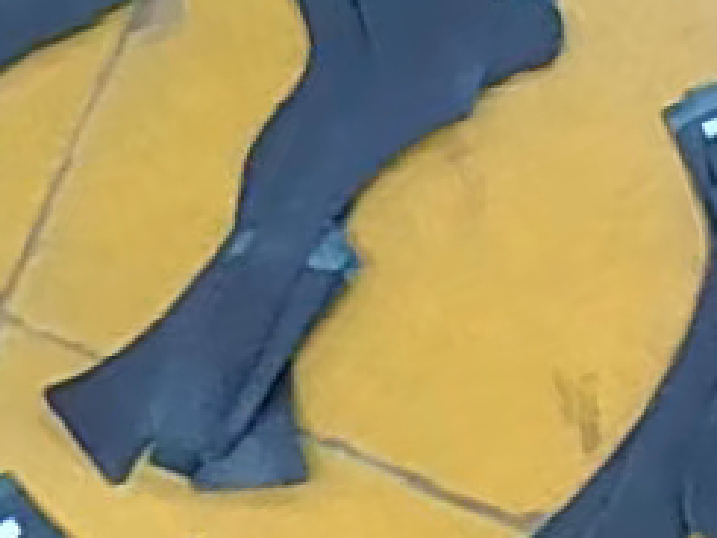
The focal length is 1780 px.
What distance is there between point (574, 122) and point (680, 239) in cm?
5.0

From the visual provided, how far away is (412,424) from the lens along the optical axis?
0.54 metres

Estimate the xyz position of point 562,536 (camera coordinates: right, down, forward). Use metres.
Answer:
(0.061, 0.081, 0.533)

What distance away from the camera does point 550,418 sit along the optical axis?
0.54 metres

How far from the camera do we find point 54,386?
1.763ft

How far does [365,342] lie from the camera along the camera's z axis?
0.55 m

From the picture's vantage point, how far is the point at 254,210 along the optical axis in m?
0.55

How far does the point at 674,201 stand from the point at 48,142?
19.6 cm

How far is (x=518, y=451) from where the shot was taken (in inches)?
21.21

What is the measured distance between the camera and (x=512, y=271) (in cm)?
55.2

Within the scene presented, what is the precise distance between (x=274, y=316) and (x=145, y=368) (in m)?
0.04

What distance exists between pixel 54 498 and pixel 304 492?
0.247 feet

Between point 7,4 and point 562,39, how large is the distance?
17.6 centimetres

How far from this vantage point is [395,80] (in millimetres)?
559

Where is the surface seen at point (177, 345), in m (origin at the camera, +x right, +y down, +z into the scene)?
(-0.055, 0.023, 0.540)

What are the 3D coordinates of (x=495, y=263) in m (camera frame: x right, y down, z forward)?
(0.042, -0.002, 0.553)

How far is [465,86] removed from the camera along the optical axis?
0.56 metres
